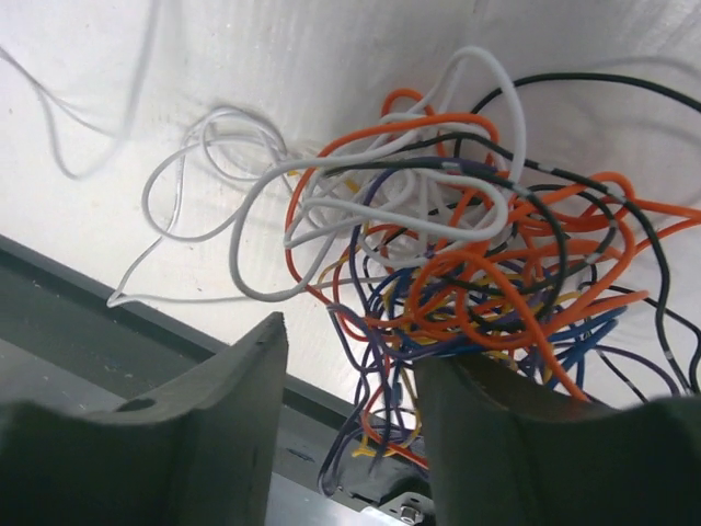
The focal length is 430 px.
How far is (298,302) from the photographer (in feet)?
0.625

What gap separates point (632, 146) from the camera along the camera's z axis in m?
0.101

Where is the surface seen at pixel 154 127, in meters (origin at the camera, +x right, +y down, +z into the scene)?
(-0.068, -0.049, 0.147)

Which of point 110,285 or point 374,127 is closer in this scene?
point 374,127

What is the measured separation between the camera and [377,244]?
13.6 centimetres

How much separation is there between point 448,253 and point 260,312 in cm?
13.4

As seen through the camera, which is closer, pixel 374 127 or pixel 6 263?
pixel 374 127

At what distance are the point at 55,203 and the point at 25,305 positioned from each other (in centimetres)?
14.0

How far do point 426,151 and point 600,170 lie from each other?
4.4 cm

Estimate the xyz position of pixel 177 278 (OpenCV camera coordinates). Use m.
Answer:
(-0.086, 0.005, 0.211)

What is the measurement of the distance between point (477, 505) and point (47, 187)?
0.217 m

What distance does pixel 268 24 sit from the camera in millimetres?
110

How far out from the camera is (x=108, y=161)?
6.60 inches

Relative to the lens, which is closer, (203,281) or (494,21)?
(494,21)

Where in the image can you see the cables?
(460, 263)

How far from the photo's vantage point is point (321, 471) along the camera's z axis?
0.294 m

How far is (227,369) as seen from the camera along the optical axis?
0.309 feet

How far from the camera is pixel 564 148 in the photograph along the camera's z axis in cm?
10.6
